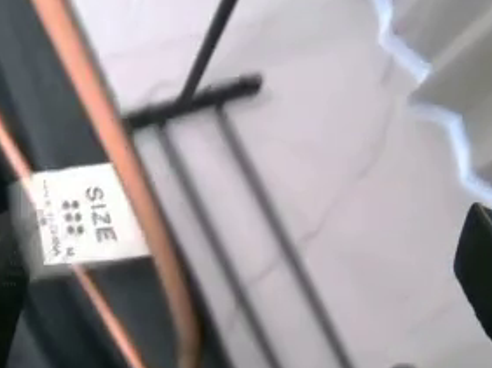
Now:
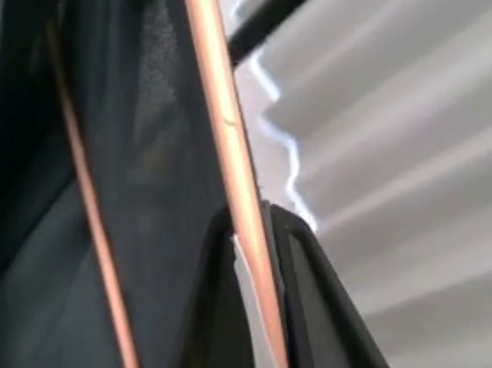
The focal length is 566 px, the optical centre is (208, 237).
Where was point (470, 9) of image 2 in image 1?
out of view
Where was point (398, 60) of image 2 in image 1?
out of view
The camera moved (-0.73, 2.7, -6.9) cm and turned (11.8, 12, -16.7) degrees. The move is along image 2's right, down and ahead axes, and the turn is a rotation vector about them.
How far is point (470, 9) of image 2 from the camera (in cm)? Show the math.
Match in image 1: out of view, so can't triangulate
Estimated depth ≈ 117.0 cm
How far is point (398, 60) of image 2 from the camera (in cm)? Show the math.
Match in image 1: out of view, so can't triangulate
Estimated depth ≈ 132.3 cm
